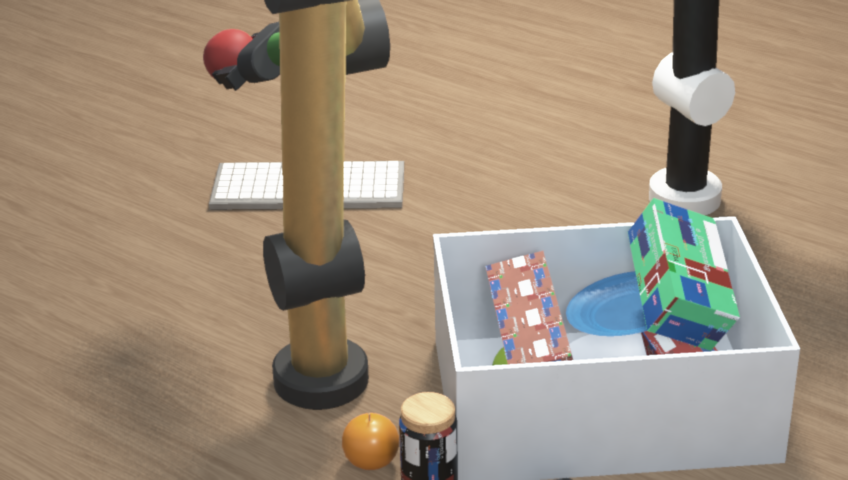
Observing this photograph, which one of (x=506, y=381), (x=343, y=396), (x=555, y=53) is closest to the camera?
(x=506, y=381)

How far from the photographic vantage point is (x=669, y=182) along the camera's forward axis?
240.8cm

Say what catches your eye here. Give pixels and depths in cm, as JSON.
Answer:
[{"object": "jar", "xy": [428, 438], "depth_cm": 179.5}]

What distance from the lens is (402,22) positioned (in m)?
3.045

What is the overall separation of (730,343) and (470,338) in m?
0.350

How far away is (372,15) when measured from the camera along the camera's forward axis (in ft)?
6.264

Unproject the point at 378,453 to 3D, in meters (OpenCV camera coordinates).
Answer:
(-0.054, 0.255, 1.876)

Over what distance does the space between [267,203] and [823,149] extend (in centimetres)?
91.4

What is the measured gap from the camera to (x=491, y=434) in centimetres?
184.8

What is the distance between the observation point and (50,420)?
6.585 feet

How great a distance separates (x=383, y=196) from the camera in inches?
96.15

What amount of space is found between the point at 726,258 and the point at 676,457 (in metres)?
0.332

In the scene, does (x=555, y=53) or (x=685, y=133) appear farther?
(x=555, y=53)

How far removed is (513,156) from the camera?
257.8cm

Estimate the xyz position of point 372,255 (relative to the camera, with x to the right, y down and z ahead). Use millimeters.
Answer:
(-76, 23, 2328)

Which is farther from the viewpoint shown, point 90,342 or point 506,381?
point 90,342

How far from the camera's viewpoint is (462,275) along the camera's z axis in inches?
81.89

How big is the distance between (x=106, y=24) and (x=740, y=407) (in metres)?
1.681
